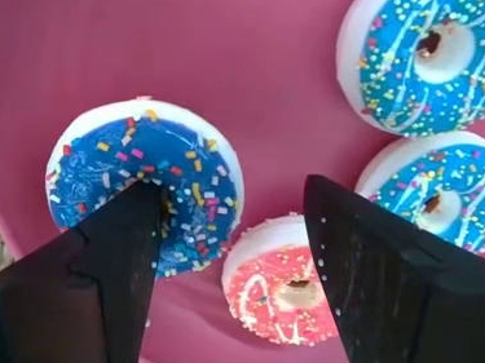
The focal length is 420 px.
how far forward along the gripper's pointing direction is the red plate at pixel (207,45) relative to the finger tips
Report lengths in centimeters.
1.7cm
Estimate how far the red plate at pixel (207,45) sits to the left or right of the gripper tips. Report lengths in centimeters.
0.6cm to the left
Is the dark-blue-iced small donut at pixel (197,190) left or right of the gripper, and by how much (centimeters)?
0.9cm to the left
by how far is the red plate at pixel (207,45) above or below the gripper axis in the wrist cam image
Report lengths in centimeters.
3.9cm up
